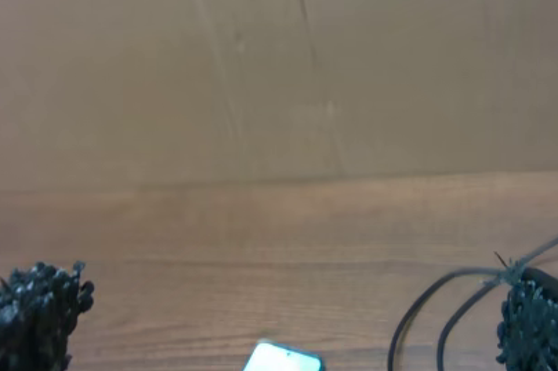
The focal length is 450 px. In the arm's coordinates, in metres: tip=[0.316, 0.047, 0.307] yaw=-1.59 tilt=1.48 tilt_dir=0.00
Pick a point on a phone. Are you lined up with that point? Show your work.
Phone: at (276, 356)
Spot straight below the gripper: below the image
Gap right in the image ≈ -0.101 m
Gap up in the image ≈ 0.199 m
Image right, in the arm's axes = (cos(yaw), sin(yaw)) = (cos(-1.59), sin(-1.59)) = (-0.019, -1.000)
Image up, in the arm's axes = (-sin(yaw), cos(yaw)) = (1.000, -0.019)
Move = gap right · image right + gap up · image up = -0.101 · (-0.019, -1.000) + 0.199 · (1.000, -0.019) = (0.201, 0.097) m
Target = tip + move = (0.316, 0.047) + (0.201, 0.097) = (0.517, 0.144) m
Length of the move = √(0.201² + 0.097²) = 0.223 m
Lined up (within 0.02 m)? 0.223 ≥ 0.02, so no
